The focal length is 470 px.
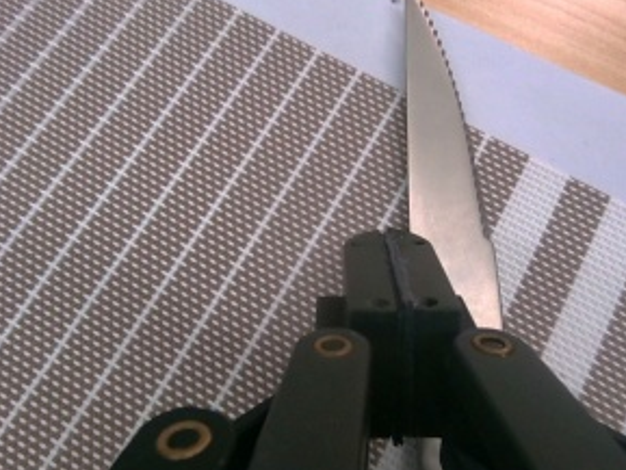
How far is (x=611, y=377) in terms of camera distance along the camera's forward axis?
125 millimetres

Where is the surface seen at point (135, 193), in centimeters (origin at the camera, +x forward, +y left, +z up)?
(14.1, 5.2, 1.2)

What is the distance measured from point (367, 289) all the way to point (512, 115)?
0.10m

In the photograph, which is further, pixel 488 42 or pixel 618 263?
pixel 488 42

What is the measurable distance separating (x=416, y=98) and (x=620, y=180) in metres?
0.07

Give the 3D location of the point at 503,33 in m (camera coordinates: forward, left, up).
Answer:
(0.156, -0.064, 0.068)

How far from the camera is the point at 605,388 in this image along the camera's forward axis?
12.4cm

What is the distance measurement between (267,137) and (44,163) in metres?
0.07

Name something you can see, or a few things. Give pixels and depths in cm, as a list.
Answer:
- knife (438, 167): 13.9 cm
- striped mat (98, 219): 13.9 cm

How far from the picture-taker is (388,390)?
79 mm

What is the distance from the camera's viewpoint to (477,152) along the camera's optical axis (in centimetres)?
14.2

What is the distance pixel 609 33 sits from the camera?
15.6 centimetres

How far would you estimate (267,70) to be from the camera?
15.1 cm

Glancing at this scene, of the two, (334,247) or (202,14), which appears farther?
(202,14)

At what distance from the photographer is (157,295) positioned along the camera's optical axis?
0.13 m

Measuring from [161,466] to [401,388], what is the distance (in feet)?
0.13

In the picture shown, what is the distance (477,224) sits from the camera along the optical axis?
0.13 meters

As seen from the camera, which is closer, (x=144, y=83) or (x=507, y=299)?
(x=507, y=299)
